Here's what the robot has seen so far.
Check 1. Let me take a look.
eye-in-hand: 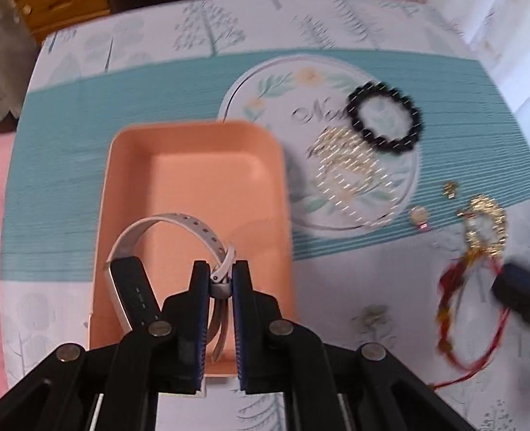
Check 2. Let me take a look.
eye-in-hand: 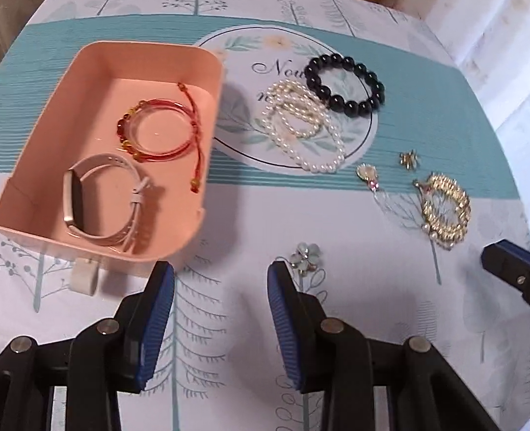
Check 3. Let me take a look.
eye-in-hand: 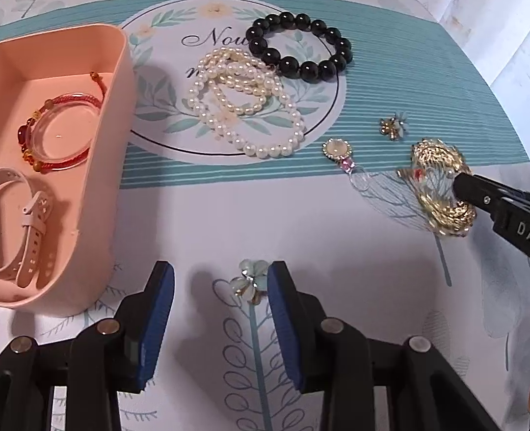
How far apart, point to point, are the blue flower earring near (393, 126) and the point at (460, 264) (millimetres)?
About 111 mm
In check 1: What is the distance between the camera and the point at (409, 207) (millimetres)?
About 259 mm
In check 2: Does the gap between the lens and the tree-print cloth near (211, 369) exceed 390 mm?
No
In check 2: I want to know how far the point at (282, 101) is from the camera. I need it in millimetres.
About 255 mm
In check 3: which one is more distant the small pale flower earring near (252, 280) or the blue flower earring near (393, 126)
The blue flower earring
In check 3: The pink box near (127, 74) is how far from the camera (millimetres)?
About 151 mm
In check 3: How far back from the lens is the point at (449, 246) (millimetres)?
About 182 mm
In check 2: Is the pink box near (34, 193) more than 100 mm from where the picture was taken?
Yes
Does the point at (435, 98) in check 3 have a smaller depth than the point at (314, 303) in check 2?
No
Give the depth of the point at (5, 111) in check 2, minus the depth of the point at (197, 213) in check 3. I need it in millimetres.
43 mm
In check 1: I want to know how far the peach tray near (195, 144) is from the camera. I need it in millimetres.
About 241 mm
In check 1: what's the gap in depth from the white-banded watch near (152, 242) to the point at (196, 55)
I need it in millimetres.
About 69 mm
